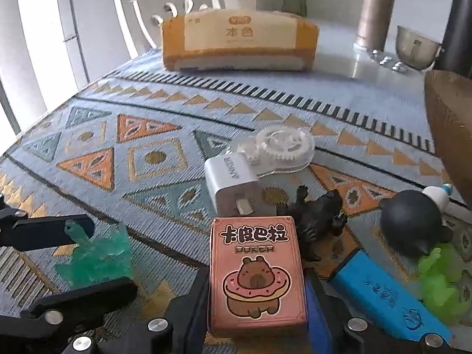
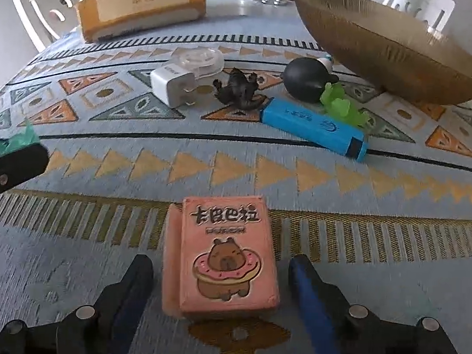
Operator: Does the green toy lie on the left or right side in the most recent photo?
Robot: Right
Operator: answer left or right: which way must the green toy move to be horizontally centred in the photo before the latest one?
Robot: Right
